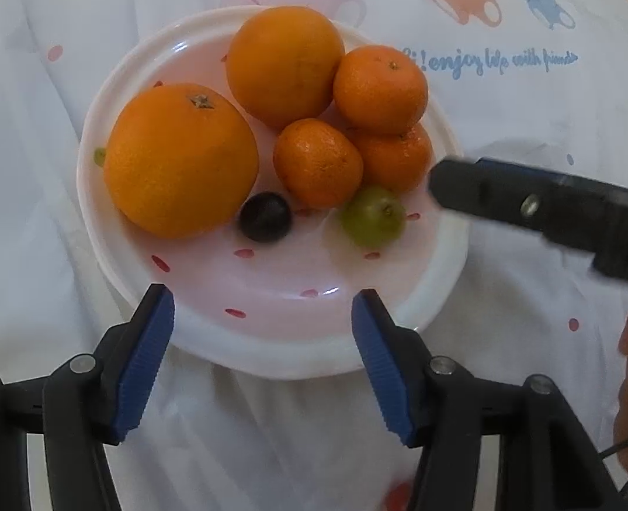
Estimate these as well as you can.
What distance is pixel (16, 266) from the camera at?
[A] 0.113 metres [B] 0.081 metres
A

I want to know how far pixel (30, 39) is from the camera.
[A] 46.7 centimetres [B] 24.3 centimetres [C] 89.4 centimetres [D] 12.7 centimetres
D

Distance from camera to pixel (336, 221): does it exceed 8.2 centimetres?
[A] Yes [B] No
A

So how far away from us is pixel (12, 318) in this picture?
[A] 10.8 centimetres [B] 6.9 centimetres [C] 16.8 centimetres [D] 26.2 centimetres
A

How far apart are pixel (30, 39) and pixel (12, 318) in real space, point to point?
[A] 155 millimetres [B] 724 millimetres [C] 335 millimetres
A

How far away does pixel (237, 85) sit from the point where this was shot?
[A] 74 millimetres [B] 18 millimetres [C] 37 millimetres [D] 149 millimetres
D

